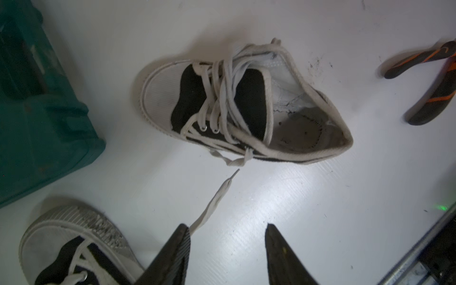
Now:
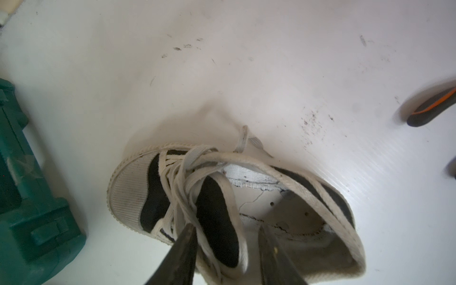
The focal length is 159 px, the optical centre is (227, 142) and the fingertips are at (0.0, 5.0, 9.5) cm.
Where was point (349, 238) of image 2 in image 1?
[343, 127]
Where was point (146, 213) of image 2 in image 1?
[177, 113]
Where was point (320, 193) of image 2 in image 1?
[326, 99]
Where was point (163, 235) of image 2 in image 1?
[195, 130]
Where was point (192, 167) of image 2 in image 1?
[238, 56]
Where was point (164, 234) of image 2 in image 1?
[197, 127]
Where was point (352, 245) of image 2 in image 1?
[344, 131]
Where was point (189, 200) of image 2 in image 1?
[233, 82]
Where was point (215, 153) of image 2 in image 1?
[260, 45]
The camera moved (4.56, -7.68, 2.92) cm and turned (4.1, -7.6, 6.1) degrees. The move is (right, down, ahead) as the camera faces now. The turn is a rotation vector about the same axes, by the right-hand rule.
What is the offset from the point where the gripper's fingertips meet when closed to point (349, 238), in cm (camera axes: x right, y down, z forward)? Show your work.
Same point in image 1: (343, 127)
Lens distortion: small
Corrected for the turn = (343, 127) rotated by (-4.1, 7.6, -6.1) degrees = (376, 123)
Parallax in y = 123 - 238 = -115 px
Pixels from centre = 123 - 142 = -19 px
Depth = (focal length * move down - pixels from centre * move ahead) / parallax = (159 * (-7.68) - (-19) * 2.92) / (-115) = (-1221.12 - (-55.48)) / (-115) = -1165.64 / (-115) = 10.1 cm
Right of the camera: about 7.8 cm
Down from the camera: about 5.8 cm
From the fingertips = (right, down, depth) - fingertips = (7.8, 5.8, 10.1) - (0.0, 5.0, 9.5) = (7.8, 0.8, 0.6) cm
Between the fingers? no
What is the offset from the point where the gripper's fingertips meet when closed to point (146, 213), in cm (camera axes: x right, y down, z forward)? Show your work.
Same point in image 1: (177, 113)
Lens distortion: small, but non-square pixels can throw off triangulation
Estimated depth: about 16.0 cm
Right of the camera: about -8.1 cm
Down from the camera: about 6.7 cm
From the fingertips = (right, down, depth) - fingertips = (-8.1, 6.7, 16.0) - (0.0, 5.0, 9.5) = (-8.1, 1.7, 6.5) cm
Between the fingers? no
